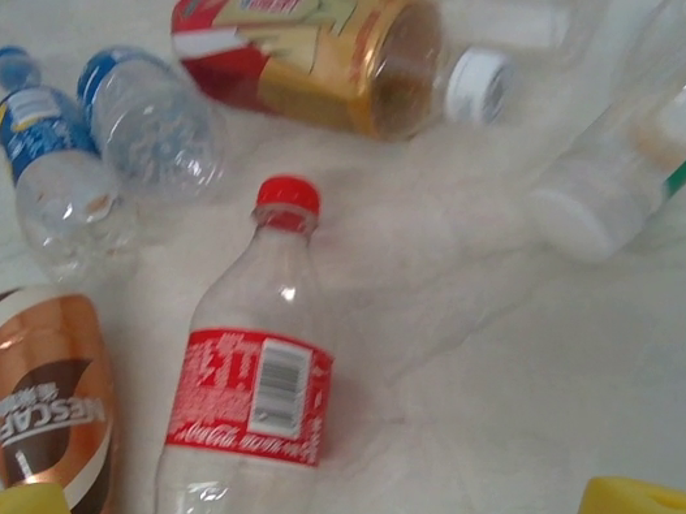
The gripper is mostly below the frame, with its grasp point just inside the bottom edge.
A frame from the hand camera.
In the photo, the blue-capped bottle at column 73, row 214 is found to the left of the gripper.
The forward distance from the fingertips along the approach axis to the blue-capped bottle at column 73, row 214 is 0.19 metres.
